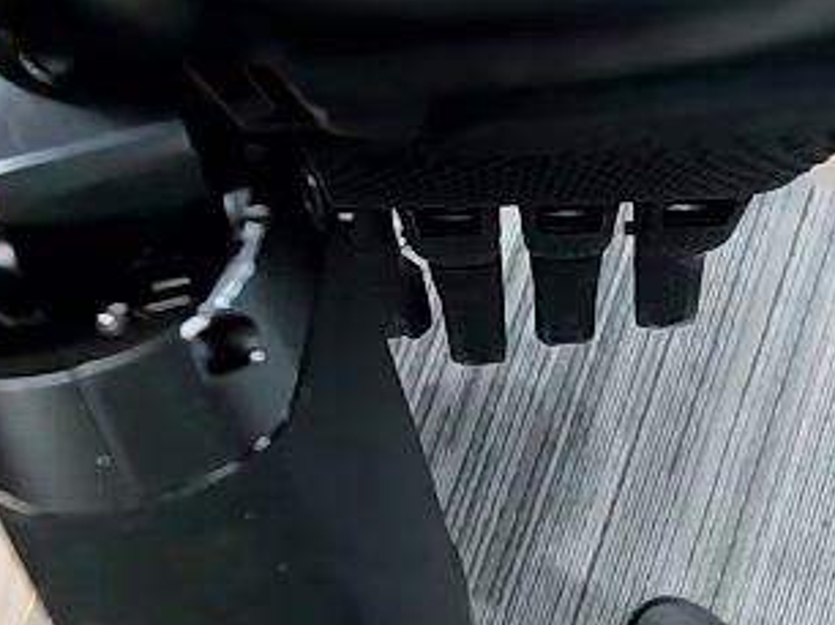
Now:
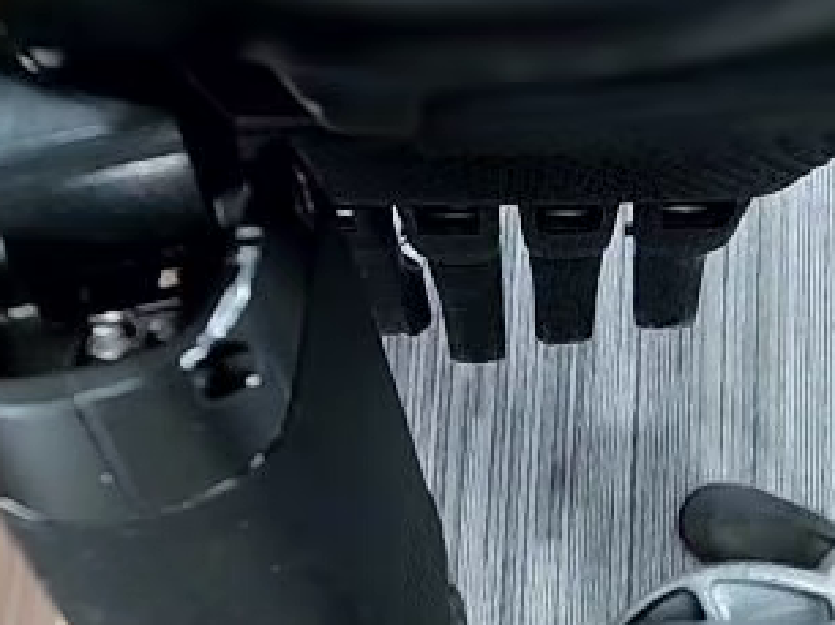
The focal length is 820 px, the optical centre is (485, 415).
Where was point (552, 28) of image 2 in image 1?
on the gripper
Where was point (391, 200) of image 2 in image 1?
on the gripper
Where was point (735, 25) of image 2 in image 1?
on the gripper
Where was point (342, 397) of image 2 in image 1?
on the gripper
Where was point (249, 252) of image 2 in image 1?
on the gripper
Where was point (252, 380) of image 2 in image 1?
on the gripper
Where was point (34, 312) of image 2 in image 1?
on the gripper
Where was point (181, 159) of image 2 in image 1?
on the gripper
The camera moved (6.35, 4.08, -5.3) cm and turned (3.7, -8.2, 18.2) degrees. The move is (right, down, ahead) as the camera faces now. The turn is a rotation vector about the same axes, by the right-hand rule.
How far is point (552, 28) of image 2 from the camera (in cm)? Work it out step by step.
Same point in image 1: it moves with the camera, so can't triangulate
Depth by eye ~ 5.2 cm
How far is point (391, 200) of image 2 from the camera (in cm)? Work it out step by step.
Same point in image 1: it moves with the camera, so can't triangulate
Depth by eye ~ 7.5 cm
